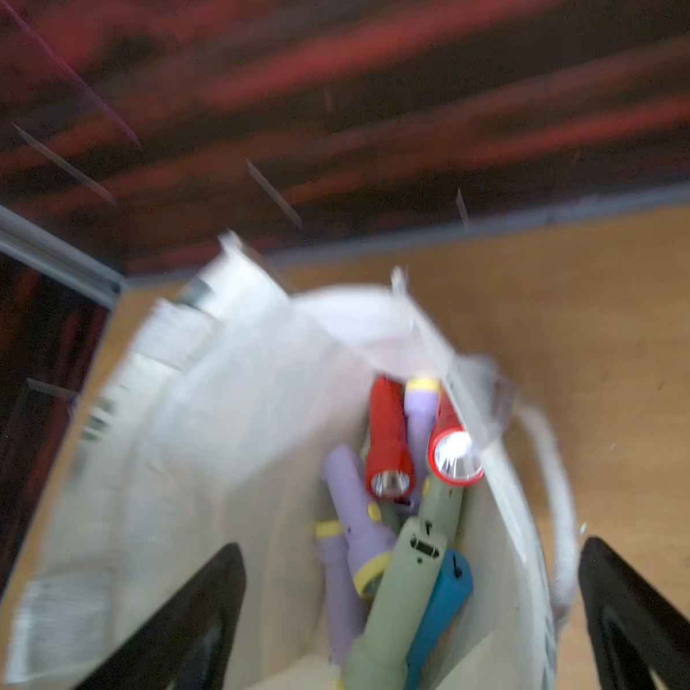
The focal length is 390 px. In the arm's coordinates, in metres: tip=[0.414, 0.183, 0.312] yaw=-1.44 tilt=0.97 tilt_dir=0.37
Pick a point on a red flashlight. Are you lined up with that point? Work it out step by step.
Red flashlight: pixel (391, 470)
Spot straight below the gripper: (509, 555)
Error right in the image ≈ -0.091 m
Error up in the image ≈ 0.063 m
Image right, in the arm's axes = (cos(yaw), sin(yaw)) = (cos(-1.44), sin(-1.44)) = (0.130, -0.991)
Image up, in the arm's axes = (-sin(yaw), cos(yaw)) = (0.991, 0.130)
Move = error right × image right + error up × image up = -0.091 × (0.130, -0.991) + 0.063 × (0.991, 0.130) = (0.051, 0.098) m
New position = tip + move = (0.414, 0.183) + (0.051, 0.098) = (0.465, 0.281) m
Distance to move = √(0.051² + 0.098²) = 0.110 m
Lined up (within 0.02 m)? 0.110 ≥ 0.02, so no
